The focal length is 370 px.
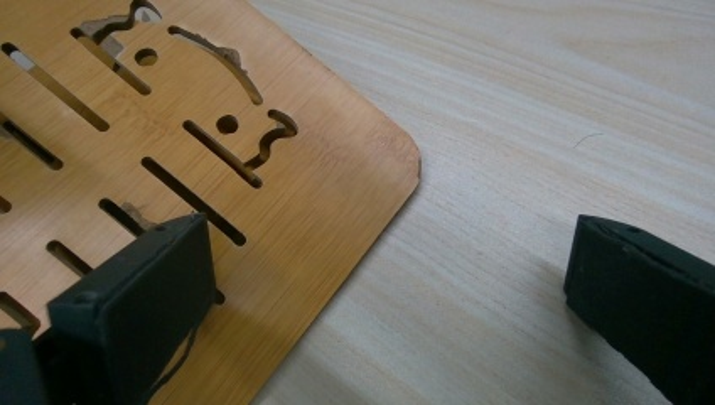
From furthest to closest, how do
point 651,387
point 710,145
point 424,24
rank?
point 424,24 → point 710,145 → point 651,387

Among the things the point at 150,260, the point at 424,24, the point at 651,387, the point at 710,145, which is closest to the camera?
the point at 150,260

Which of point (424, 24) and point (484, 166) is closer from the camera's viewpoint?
point (484, 166)

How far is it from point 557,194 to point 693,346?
0.189 ft

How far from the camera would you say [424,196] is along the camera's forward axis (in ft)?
0.386

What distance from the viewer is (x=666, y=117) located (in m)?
0.119

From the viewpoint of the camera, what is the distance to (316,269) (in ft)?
0.308

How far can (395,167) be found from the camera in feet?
0.361

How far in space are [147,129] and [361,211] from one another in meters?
0.063

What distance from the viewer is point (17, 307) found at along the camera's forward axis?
0.086 meters

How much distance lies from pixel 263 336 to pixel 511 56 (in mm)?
132

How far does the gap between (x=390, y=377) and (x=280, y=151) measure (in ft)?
0.219

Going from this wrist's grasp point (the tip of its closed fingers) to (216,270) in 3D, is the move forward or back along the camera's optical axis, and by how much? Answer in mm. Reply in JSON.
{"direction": "back", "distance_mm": 22}

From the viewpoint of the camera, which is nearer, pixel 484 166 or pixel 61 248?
pixel 61 248

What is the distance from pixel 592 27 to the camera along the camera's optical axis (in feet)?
0.463

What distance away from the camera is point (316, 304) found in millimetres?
96

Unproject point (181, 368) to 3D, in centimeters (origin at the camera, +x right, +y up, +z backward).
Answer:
(-3.9, -3.7, -8.1)

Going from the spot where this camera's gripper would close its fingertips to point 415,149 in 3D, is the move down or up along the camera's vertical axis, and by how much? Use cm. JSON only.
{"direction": "up", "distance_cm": 2.5}

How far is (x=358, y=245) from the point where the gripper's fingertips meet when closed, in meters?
0.013

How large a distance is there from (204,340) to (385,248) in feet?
0.178

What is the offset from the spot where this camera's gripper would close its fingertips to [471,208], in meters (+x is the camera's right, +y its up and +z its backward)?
(0.027, 0.007, -0.001)

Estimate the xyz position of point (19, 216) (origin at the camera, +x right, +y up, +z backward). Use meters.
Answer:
(-0.082, -0.003, -0.089)

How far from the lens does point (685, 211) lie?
104 millimetres

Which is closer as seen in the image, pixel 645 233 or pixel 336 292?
pixel 645 233

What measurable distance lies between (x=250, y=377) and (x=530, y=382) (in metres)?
0.068

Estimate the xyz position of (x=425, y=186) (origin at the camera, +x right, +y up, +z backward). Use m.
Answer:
(0.023, 0.006, -0.119)

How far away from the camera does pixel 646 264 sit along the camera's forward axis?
0.067 m
